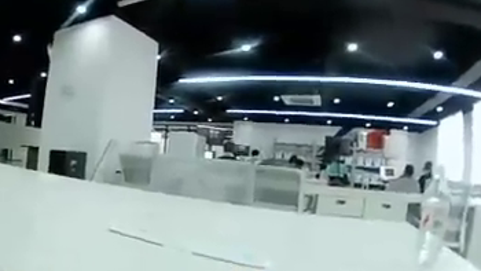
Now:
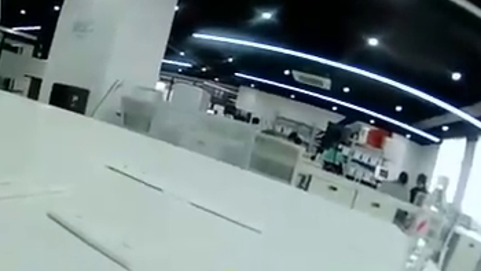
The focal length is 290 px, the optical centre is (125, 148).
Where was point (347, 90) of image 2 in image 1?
[337, 101]
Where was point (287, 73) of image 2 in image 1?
[277, 99]
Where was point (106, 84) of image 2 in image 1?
[101, 145]
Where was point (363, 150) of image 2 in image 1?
[365, 155]
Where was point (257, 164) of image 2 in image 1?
[261, 196]
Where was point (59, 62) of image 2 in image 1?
[53, 128]
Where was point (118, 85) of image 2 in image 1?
[114, 144]
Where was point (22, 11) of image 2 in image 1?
[10, 81]
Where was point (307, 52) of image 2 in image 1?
[292, 74]
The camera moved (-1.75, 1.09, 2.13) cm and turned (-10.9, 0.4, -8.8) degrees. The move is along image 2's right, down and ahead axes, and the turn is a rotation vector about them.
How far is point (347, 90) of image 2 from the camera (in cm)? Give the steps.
Same point in image 1: (337, 101)
Lens distortion: too large to triangulate
Depth by eye ≈ 472.2 cm
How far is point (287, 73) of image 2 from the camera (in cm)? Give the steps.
Same point in image 1: (277, 99)
Lens distortion: too large to triangulate
Depth by eye ≈ 501.0 cm
